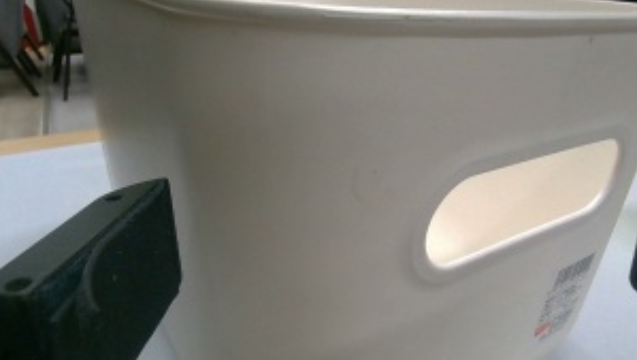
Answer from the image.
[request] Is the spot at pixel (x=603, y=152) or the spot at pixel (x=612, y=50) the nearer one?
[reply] spot at pixel (x=612, y=50)
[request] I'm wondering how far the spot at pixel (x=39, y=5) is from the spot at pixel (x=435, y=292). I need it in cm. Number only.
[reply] 325.5
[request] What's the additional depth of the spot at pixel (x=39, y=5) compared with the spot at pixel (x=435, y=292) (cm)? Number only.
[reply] 263.3
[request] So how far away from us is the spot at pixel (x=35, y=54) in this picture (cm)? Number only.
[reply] 308.8
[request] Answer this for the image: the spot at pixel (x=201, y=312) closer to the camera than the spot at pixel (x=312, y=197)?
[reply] No
